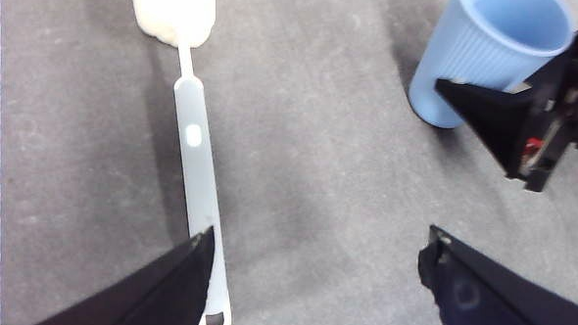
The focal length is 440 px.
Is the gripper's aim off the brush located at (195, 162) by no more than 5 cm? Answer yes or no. No
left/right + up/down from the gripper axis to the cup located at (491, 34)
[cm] Right: 10.5 cm, up: 4.3 cm
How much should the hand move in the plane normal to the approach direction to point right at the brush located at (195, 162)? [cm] Left: 8.0 cm, down: 3.4 cm
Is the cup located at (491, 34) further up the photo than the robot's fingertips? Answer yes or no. Yes
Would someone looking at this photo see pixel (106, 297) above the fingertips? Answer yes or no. No
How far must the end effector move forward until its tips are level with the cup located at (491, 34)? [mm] Around 169 mm
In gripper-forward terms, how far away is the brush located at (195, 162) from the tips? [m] Around 0.148 m
